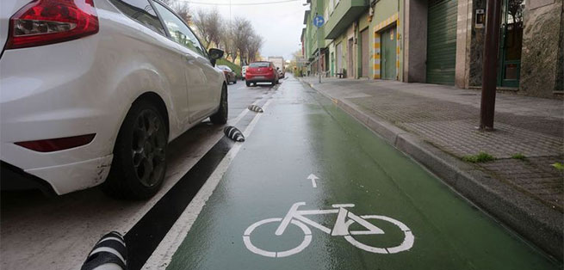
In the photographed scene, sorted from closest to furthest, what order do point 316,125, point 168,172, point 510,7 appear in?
1. point 168,172
2. point 316,125
3. point 510,7

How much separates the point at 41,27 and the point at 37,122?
57 centimetres

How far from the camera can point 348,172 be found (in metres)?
3.98

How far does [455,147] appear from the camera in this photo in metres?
4.23

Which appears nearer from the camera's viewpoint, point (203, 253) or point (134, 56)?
point (203, 253)

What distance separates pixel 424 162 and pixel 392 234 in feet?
6.05

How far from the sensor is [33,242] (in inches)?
95.7

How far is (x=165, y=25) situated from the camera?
13.8ft

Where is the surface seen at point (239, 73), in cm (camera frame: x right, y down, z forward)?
(-550, -803, 5056)

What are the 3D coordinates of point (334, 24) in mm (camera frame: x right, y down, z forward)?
(4299, -9057, 31734)

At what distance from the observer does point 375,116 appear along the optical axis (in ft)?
23.1

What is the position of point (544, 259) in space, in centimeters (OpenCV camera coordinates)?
(151, 71, 223)

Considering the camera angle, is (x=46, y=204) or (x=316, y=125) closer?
(x=46, y=204)

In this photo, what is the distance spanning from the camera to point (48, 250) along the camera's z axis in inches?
91.9

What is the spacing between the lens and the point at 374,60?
72.5 ft

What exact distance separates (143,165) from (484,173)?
9.18 ft

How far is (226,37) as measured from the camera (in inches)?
2832

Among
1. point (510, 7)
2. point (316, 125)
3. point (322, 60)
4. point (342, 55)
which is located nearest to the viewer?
point (316, 125)

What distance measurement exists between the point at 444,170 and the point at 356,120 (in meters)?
4.04

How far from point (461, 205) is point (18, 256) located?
304 cm

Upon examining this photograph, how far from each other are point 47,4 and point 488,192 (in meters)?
3.23

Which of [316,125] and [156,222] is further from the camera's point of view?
[316,125]

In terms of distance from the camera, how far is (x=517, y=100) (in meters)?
8.48
